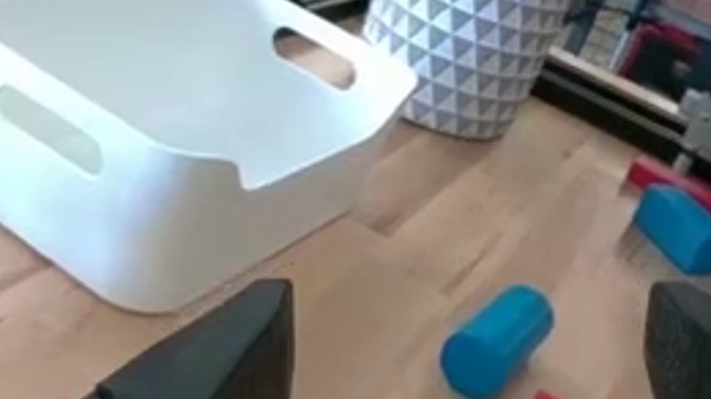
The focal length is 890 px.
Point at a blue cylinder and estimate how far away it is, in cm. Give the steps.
Position in the image: (488, 351)
Edge pixels: (473, 317), (521, 365)
Size in the image = sqrt((521 - 473)^2 + (365 - 317)^2) = 68 px
Physical size: about 2.9 cm
Distance from the camera = focal length * physical size / size in the image = 890 * 2.9 / 68 = 38.0 cm
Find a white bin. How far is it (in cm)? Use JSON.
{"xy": [165, 151], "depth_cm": 31.6}
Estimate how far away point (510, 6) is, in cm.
58.7
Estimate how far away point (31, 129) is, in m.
0.358
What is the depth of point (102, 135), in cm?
32.8
